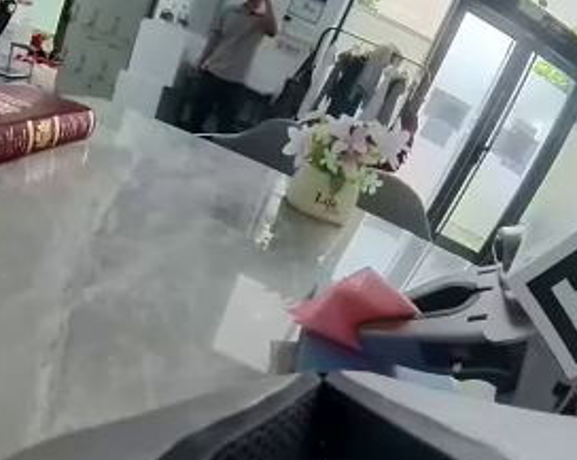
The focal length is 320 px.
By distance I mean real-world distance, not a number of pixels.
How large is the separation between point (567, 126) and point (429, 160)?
1600 mm

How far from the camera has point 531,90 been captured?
8.471 ft

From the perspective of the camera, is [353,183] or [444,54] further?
[444,54]

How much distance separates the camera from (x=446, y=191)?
3.089 metres

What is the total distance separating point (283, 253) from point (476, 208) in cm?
338.0

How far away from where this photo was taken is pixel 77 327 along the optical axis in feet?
0.626

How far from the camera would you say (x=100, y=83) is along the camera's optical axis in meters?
2.637

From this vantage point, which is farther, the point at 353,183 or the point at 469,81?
the point at 469,81

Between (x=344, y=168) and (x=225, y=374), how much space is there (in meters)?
0.369

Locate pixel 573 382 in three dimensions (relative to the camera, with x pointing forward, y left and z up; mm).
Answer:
(125, -149, -84)

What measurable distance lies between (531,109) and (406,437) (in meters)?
3.789

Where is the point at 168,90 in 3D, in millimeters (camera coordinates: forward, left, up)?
(2524, 1031, 1180)

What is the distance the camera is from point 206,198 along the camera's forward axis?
1.450ft

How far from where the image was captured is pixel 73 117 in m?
0.399

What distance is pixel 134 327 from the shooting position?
212 millimetres

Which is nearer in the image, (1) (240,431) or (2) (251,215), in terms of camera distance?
(1) (240,431)

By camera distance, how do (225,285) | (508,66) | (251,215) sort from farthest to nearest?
(508,66) → (251,215) → (225,285)

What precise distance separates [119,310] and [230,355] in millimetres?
86

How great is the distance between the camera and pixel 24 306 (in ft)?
0.599

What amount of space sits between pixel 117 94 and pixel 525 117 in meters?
3.973

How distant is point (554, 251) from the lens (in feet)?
0.375

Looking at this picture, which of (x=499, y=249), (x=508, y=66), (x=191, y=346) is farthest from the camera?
(x=508, y=66)

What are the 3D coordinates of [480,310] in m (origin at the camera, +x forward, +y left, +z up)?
(0.169, -0.113, -0.049)
